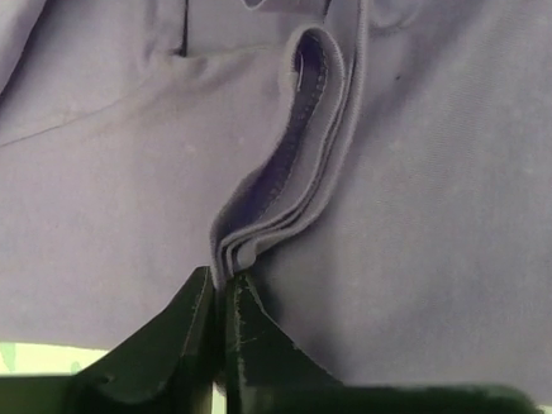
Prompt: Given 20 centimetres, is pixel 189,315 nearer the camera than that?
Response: Yep

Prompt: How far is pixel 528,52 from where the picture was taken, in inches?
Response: Roughly 5.9 inches from the viewpoint.

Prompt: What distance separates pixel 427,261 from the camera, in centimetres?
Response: It's 16.1 centimetres away.

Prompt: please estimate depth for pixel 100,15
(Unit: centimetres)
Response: The camera is 19.3 centimetres from pixel 100,15.

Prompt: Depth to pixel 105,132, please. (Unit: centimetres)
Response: Around 19.6 centimetres.

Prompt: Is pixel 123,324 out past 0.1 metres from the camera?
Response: Yep

